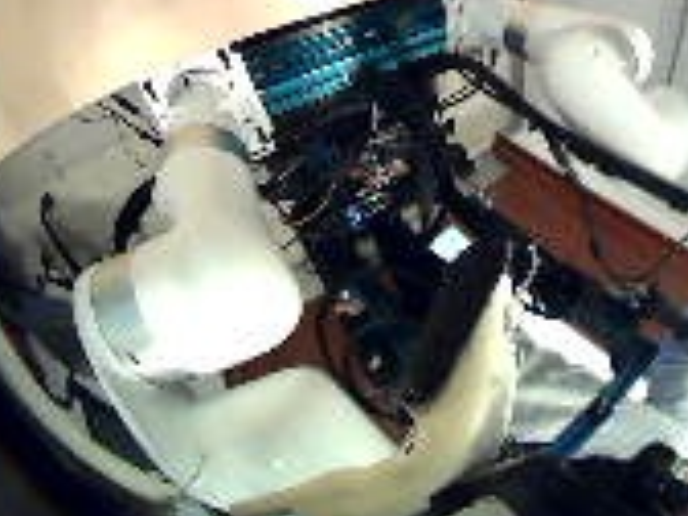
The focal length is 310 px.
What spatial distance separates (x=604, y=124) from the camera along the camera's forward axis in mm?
194

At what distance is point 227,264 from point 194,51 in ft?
0.825

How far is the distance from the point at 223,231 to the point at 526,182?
1720 mm

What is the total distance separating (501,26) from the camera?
304 millimetres

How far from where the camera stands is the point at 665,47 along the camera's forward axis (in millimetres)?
503

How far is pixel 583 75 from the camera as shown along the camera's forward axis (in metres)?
0.186

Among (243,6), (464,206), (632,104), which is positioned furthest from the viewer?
(464,206)

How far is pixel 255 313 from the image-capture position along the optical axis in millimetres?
202

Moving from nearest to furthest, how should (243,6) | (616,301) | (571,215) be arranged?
(243,6) → (616,301) → (571,215)

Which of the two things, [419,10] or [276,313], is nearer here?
[276,313]

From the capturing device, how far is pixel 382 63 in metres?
0.416

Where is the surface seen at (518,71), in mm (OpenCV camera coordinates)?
(897, -911, 1258)

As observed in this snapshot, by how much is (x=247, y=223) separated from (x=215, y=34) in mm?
222

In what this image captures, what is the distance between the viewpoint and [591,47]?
6.91 inches

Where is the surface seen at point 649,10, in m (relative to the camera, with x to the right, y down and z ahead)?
(0.998, -0.688, 0.452)

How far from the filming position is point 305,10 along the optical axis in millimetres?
287

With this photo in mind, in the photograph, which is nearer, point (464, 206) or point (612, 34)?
point (612, 34)

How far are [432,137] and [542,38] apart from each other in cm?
19.4

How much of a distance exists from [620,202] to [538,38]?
1340 mm

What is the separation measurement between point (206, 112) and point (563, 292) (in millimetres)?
702

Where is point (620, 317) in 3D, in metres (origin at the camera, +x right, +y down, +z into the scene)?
(0.495, 0.191, 0.512)

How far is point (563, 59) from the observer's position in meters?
0.195

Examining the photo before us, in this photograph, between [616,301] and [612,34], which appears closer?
[612,34]
